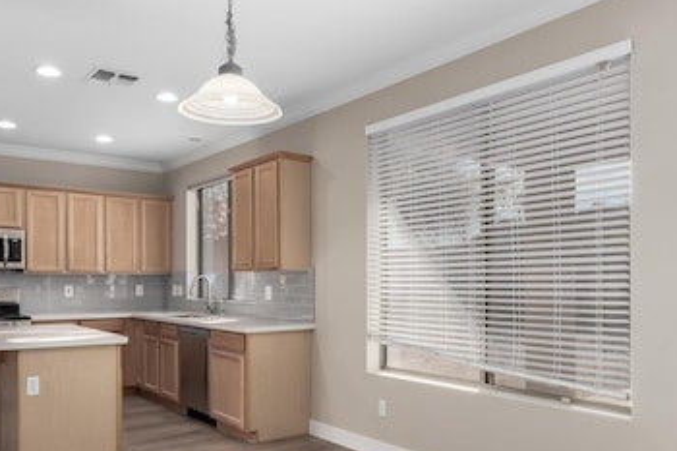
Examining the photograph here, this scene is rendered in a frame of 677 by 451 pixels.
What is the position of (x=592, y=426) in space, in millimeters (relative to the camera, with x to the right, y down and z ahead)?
(1260, 1015, 3067)

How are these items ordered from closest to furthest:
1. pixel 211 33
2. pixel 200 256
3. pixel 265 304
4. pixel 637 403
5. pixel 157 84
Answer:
pixel 637 403 → pixel 211 33 → pixel 157 84 → pixel 265 304 → pixel 200 256

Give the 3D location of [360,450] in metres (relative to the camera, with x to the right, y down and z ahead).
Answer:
(0.15, 1.65, 4.32)

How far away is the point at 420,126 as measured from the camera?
164 inches

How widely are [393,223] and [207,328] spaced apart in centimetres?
186

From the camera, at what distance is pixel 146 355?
6.15m

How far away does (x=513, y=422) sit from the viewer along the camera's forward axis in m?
3.41

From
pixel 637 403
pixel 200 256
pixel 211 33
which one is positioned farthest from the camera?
pixel 200 256

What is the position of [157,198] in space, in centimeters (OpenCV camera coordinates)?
(-213, -30, 698)

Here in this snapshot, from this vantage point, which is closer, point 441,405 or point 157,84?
point 441,405

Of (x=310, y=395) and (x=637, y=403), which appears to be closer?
(x=637, y=403)

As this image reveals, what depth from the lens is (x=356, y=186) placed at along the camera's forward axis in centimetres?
460

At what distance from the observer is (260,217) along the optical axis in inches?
200

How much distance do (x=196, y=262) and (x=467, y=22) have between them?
4255 mm

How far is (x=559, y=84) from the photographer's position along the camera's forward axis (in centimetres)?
340

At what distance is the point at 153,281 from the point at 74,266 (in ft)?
3.68

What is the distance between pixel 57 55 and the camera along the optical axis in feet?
12.9

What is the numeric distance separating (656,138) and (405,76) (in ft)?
5.79

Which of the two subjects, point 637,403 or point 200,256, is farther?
point 200,256

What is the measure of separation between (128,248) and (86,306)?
0.83m

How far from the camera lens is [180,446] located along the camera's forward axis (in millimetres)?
4380

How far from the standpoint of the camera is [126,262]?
264 inches

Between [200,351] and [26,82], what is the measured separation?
2520 millimetres
